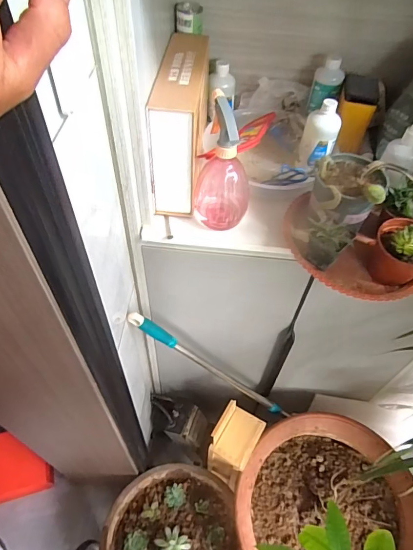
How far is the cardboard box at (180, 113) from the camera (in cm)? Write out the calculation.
Edges: (179, 32), (172, 216)
Physical size ≈ 31.2 cm
Size in the image = √((179 - 172)² + (216 - 32)²) = 184 px
Focal length ≈ 380 px
Distance = focal length · physical size / size in the image = 380 · 31.2 / 184 = 64.4 cm
